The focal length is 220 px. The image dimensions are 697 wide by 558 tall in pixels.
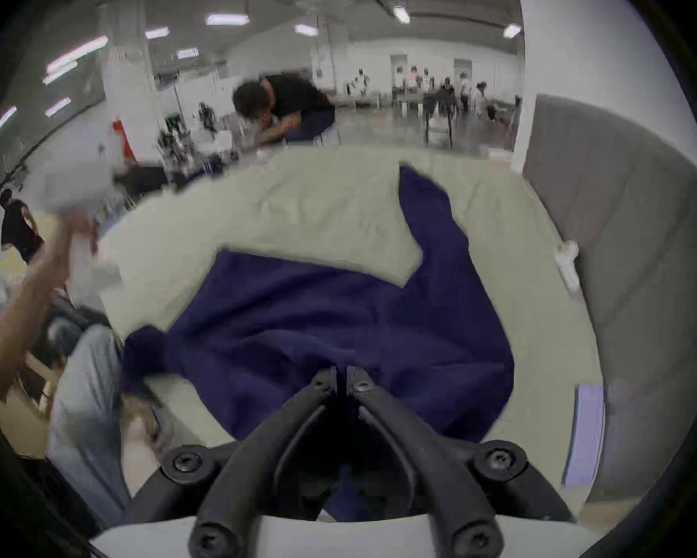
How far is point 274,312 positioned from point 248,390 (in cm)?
12.4

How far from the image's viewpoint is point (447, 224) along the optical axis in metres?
0.413

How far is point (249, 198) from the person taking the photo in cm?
61.0

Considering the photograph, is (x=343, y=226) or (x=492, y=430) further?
(x=343, y=226)

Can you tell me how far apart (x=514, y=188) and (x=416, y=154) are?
16.30 inches

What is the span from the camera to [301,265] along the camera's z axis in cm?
37.9

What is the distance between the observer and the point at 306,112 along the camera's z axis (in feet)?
3.573

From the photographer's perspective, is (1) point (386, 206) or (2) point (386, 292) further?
(1) point (386, 206)

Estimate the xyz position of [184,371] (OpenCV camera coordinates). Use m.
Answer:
(-0.247, 0.143, 0.255)

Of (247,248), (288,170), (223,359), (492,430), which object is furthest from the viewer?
(288,170)

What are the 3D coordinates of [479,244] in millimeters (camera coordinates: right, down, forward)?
(276, -70, 408)

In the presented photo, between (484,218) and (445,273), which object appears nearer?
(445,273)

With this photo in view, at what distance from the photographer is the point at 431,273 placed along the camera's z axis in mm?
348

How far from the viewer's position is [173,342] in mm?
287

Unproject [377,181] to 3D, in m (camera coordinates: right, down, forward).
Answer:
(0.086, -0.289, 0.611)

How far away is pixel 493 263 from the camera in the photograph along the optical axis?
14.68 inches

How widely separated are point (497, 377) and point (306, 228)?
449 millimetres

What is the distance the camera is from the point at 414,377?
24.9cm

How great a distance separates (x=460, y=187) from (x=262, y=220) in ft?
1.888

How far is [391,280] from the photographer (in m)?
0.363

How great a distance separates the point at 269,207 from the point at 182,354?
1.390 ft

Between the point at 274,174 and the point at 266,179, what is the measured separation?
4.6 cm

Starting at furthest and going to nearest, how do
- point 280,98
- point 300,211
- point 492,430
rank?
point 280,98 > point 300,211 > point 492,430
